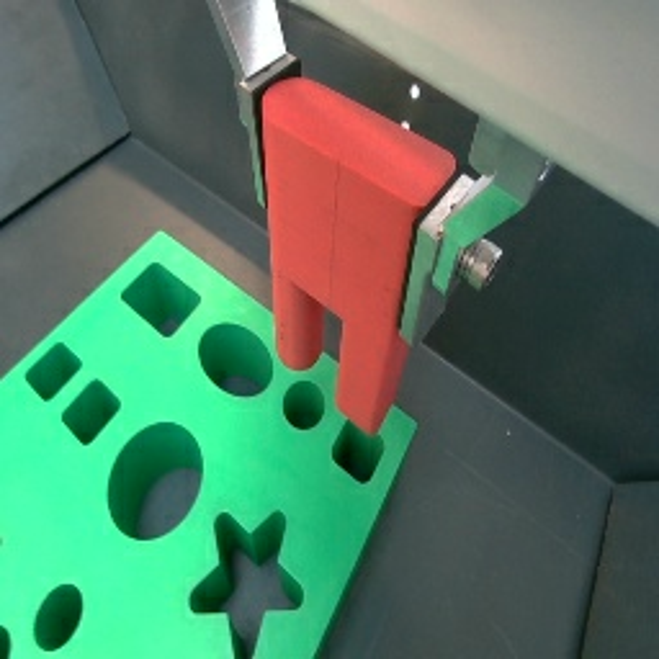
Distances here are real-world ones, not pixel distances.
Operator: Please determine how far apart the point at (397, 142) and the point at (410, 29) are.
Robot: Approx. 1.5 in.
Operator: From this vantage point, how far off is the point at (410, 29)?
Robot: Approx. 3.0 in.
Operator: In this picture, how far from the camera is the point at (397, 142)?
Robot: Approx. 4.6 in.
